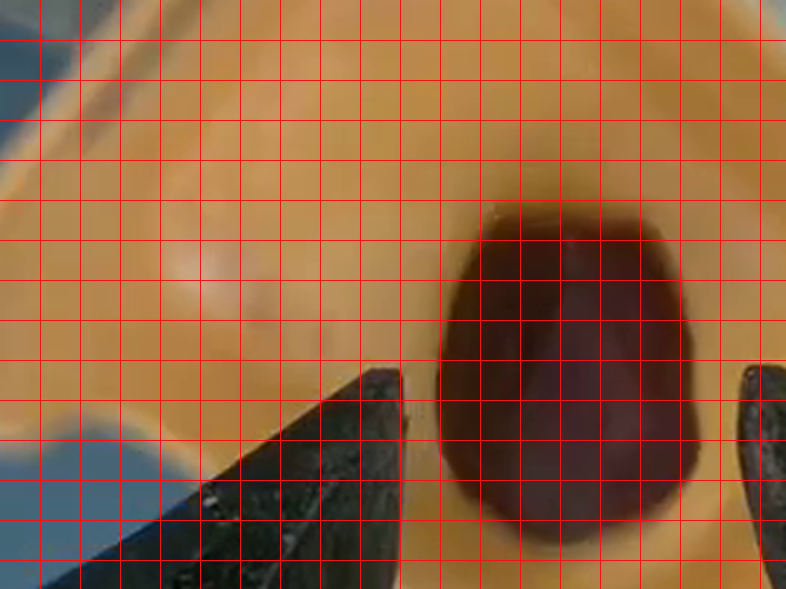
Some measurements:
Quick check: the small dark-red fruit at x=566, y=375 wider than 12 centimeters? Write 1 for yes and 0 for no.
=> 0
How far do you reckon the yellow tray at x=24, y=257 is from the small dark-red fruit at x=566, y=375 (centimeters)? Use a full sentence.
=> The vector from the yellow tray at x=24, y=257 to the small dark-red fruit at x=566, y=375 has a length of 10.5 centimeters.
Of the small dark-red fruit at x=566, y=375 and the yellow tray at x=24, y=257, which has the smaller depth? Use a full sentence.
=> In this photo, of the small dark-red fruit at x=566, y=375 and the yellow tray at x=24, y=257, the one closer to the camera is the yellow tray.
